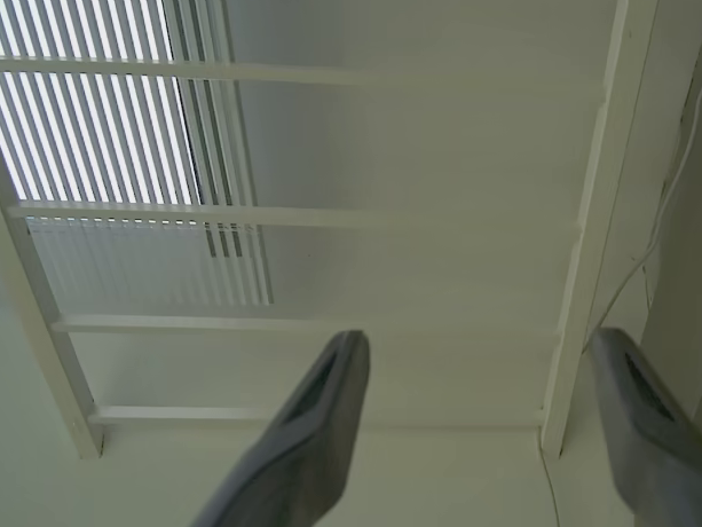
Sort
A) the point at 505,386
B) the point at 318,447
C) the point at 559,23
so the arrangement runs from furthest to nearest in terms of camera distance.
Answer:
the point at 505,386 → the point at 559,23 → the point at 318,447

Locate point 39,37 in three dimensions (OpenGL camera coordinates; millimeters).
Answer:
(-394, 289, -808)

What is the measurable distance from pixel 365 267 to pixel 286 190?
20.3 cm

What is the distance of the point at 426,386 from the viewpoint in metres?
1.03

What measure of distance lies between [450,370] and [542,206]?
35.1 centimetres

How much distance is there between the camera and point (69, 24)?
0.80 m

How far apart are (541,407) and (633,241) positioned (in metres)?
0.35

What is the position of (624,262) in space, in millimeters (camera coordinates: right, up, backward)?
(500, 3, -953)

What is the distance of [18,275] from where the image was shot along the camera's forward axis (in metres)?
0.90

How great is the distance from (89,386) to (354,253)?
544 mm

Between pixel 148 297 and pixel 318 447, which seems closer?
pixel 318 447

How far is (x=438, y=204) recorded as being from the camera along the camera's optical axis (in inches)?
39.92

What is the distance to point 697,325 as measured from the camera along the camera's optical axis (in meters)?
0.73

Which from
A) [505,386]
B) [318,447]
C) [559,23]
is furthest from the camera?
[505,386]

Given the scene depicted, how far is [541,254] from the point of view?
1020 millimetres

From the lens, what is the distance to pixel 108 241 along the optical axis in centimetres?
102.2

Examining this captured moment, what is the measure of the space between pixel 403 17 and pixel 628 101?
1.153 feet

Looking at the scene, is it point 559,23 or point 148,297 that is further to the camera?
point 148,297

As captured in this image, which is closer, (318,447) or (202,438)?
(318,447)

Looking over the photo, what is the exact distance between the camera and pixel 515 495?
95.8 centimetres

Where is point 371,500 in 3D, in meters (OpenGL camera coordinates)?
(0.037, -0.428, -0.989)

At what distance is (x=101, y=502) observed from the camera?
1.05 metres

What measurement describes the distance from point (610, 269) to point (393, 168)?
1.432 feet
